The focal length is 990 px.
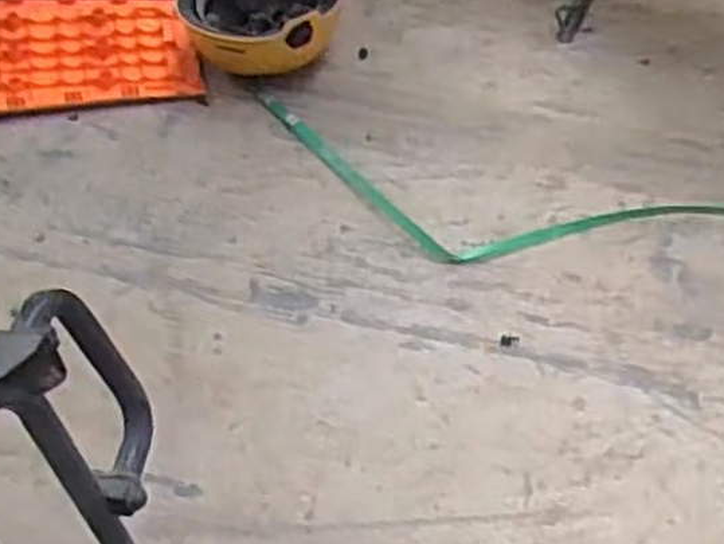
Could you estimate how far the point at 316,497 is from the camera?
1.002m

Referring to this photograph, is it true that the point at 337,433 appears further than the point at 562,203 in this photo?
No

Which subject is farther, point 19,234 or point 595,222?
point 595,222

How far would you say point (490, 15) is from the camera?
1654 mm

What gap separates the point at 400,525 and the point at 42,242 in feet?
1.864

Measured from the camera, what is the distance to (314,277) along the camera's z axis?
4.001 ft

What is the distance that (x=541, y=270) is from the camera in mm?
1277

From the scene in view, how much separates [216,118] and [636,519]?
2.515 ft

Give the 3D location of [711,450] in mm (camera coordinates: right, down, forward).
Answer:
(377, 194, 1100)

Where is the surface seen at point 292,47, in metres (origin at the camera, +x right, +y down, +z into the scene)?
(-0.098, -0.315, 1.395)

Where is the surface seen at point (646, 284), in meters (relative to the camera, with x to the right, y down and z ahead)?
(0.355, 0.016, 1.269)

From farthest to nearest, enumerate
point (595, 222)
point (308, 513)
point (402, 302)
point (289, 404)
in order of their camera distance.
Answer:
point (595, 222) → point (402, 302) → point (289, 404) → point (308, 513)

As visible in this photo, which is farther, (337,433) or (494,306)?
(494,306)

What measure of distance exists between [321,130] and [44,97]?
1.316 feet

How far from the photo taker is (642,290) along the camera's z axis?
4.129 feet

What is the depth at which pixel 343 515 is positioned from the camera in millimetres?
995

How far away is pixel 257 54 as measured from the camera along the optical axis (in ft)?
4.581

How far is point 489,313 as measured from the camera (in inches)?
47.52

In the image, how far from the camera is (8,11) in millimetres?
1506

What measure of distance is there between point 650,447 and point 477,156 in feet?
1.676

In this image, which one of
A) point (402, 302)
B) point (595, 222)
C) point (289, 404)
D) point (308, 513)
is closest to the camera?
point (308, 513)

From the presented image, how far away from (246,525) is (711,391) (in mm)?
554

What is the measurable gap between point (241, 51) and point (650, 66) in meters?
0.657
